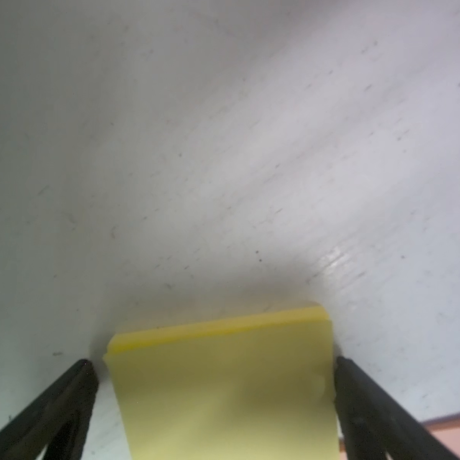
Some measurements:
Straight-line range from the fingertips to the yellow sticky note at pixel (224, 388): 1.2 centimetres.
